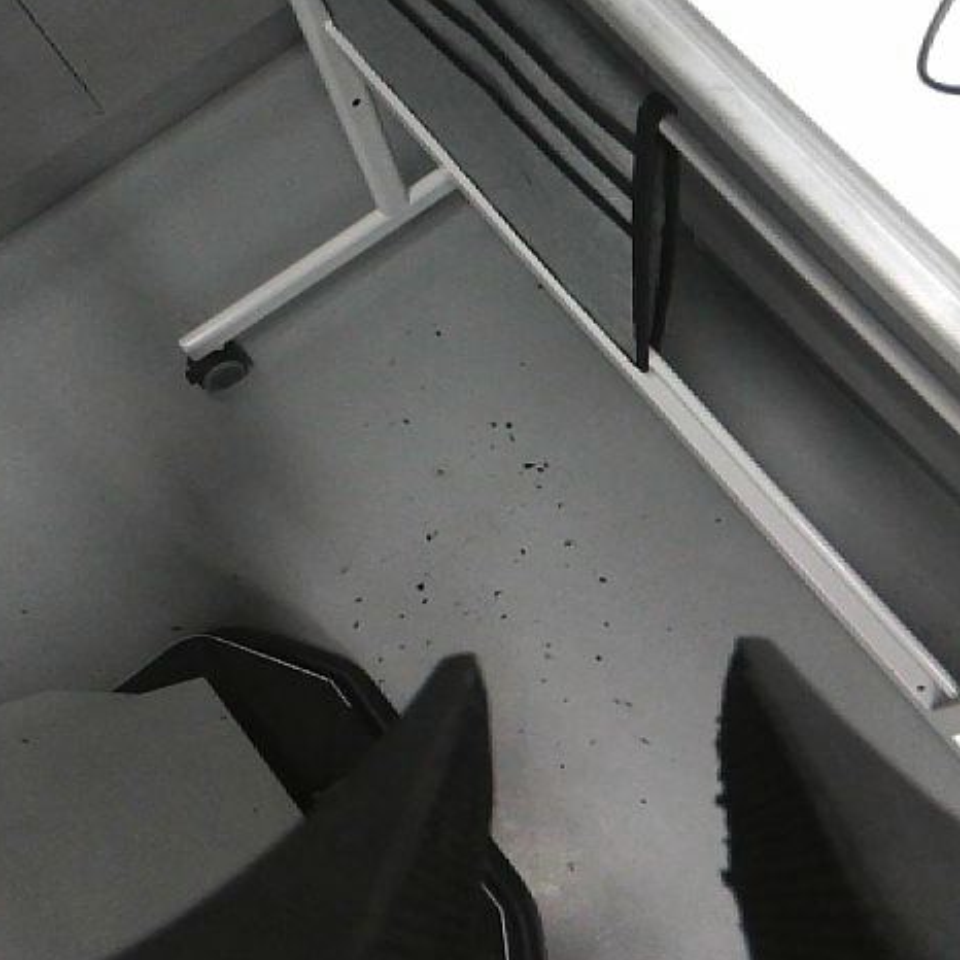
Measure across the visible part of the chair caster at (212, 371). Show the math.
Physical span ≈ 7.3 cm
Endpoints: (188, 383), (248, 356)
Span in the image = √((248 − 188)² + (383 − 356)²) = 66 px
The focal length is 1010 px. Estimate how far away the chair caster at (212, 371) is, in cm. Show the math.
Depth = focal length × physical span ÷ span in the image = 1010 × 7.3 ÷ 66 = 111.7 cm
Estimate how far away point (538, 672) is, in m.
1.06
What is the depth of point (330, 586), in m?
1.10
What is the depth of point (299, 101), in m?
1.30
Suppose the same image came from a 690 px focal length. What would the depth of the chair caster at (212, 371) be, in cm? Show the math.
Depth = focal length × physical span ÷ span in the image = 690 × 7.3 ÷ 66 = 76.3 cm
